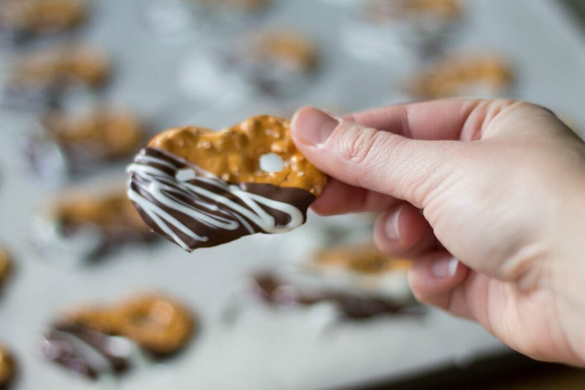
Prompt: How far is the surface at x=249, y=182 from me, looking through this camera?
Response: 0.279 m

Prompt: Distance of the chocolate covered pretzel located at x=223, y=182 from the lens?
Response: 0.279 m

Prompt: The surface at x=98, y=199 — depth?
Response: 0.406 m

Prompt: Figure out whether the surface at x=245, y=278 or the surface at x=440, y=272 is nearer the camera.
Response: the surface at x=440, y=272

